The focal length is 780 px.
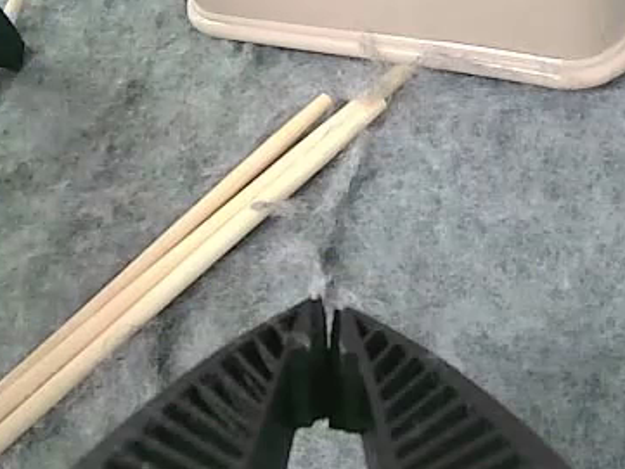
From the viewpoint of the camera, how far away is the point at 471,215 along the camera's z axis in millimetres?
195

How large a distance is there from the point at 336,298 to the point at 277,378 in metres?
0.09

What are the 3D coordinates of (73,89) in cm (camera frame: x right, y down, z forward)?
(-7.7, -4.8, 26.0)

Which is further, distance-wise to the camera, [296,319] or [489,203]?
[489,203]

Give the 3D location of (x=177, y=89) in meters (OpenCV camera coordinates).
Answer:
(-0.042, -0.046, 0.247)

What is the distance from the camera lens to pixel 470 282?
18.7cm

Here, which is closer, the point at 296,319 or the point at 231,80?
the point at 296,319

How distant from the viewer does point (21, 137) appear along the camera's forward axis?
0.26 m

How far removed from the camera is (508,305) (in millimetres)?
181

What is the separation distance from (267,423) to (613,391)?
0.309 feet

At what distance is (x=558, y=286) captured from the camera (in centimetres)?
18.0

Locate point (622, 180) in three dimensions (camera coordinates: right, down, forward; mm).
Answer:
(76, -13, 187)

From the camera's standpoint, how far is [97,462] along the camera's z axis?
95 mm

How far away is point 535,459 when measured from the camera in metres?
0.09

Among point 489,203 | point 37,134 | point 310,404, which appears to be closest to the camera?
point 310,404

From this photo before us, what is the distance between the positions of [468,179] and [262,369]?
0.340ft

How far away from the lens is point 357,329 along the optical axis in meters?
0.12

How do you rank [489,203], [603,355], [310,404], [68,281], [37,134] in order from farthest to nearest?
[37,134] → [68,281] → [489,203] → [603,355] → [310,404]

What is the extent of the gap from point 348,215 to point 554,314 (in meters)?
0.06

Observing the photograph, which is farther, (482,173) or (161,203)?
(161,203)

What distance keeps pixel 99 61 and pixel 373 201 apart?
0.374 feet

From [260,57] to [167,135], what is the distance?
1.48 inches

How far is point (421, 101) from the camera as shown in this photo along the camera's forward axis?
0.22 meters
